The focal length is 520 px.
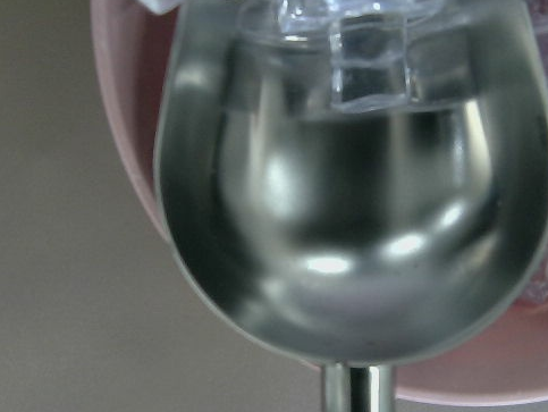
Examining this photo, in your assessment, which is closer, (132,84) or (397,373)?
(397,373)

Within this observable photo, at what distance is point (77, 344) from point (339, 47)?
19.2 cm

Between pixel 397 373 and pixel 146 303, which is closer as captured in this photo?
pixel 397 373

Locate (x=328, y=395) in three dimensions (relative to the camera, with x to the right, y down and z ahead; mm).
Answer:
(12, 43, 117)

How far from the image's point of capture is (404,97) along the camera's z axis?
13.4cm

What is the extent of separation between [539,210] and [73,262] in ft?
0.66

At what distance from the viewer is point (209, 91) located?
139mm

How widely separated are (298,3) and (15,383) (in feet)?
0.74

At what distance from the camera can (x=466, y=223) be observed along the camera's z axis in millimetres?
127

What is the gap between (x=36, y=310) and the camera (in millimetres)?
251

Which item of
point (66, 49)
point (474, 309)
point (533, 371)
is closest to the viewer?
point (474, 309)

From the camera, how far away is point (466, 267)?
0.409 feet

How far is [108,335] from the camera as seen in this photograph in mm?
251

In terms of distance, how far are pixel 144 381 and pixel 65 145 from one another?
0.12 m

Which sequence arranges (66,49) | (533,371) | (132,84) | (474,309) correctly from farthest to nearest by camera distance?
(66,49), (132,84), (533,371), (474,309)

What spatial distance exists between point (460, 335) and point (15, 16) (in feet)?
0.71

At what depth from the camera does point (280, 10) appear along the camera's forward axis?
13.6 centimetres

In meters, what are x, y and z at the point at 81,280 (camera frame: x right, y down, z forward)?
(-0.089, 0.035, 0.248)

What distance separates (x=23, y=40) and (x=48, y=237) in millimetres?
85

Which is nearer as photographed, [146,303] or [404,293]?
[404,293]

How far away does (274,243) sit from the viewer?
0.435 feet

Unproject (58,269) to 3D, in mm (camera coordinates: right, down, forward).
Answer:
(-99, 29, 247)

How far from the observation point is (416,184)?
5.09 inches
